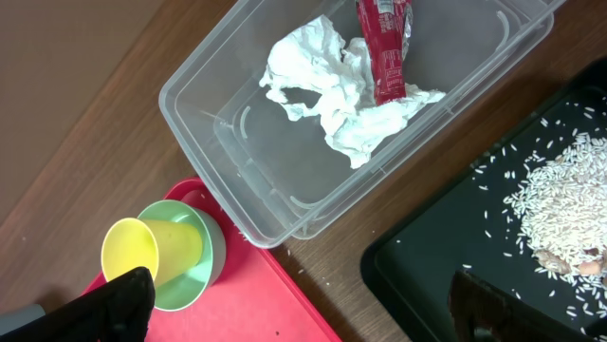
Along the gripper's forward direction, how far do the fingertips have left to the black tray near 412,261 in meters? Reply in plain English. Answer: The axial distance from the jaws to the black tray near 412,261 is 0.16 m.
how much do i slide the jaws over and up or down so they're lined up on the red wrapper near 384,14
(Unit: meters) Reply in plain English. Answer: The sideways and vertical offset from the gripper's axis to the red wrapper near 384,14 is 0.08 m to the right and 0.08 m up.
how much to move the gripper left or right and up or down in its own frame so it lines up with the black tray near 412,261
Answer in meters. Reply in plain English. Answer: The sideways and vertical offset from the gripper's axis to the black tray near 412,261 is 0.11 m to the right and 0.13 m down.
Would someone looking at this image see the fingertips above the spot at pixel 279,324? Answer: Yes.
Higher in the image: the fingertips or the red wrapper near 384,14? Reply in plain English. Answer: In the image, the red wrapper near 384,14 appears higher than the fingertips.
